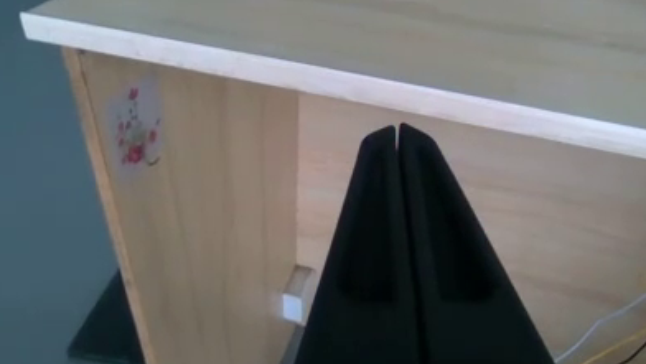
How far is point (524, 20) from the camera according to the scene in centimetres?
39.3

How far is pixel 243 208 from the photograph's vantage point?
2.446 feet

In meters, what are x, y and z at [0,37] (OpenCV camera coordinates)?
(-1.257, -0.570, 2.150)

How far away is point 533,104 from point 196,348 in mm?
564

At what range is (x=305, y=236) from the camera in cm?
108.6

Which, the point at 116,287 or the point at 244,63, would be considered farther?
the point at 116,287

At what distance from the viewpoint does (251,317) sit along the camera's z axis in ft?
3.025

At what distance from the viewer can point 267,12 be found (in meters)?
0.375

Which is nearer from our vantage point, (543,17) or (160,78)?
(543,17)

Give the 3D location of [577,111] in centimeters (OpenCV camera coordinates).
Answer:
(14.3, -4.0, 29.1)

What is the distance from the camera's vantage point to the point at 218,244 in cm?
69.3

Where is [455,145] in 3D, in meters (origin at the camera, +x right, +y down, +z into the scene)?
(0.215, -0.059, 0.860)

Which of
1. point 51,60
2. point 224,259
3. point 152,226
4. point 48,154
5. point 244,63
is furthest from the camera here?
point 51,60

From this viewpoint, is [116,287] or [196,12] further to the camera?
[116,287]

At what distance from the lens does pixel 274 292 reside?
1.031 meters

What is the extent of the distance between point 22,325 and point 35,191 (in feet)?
1.478

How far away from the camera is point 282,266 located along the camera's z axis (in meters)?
1.040

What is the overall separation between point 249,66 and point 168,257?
0.321 metres

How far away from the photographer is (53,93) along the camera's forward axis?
192.9cm

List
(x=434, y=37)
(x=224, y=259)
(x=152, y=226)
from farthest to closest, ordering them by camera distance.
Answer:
1. (x=224, y=259)
2. (x=152, y=226)
3. (x=434, y=37)

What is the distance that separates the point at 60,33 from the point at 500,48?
11.33 inches

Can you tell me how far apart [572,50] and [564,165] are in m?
0.523

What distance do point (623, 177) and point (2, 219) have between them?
1560mm
